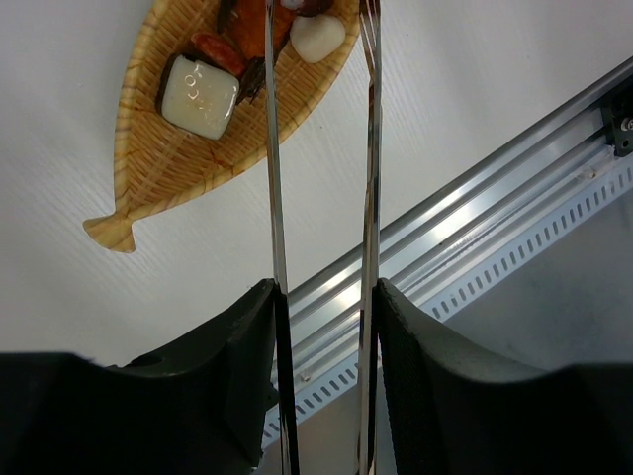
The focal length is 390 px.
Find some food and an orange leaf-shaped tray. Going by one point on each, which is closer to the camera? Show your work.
Food: pixel (201, 91), depth ≈ 23.1 cm
Orange leaf-shaped tray: pixel (165, 165), depth ≈ 25.4 cm
Comparison: 23.1 < 25.4
Closer: food
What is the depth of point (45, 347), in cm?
30.7
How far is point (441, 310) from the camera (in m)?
0.407
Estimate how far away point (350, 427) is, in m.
0.446
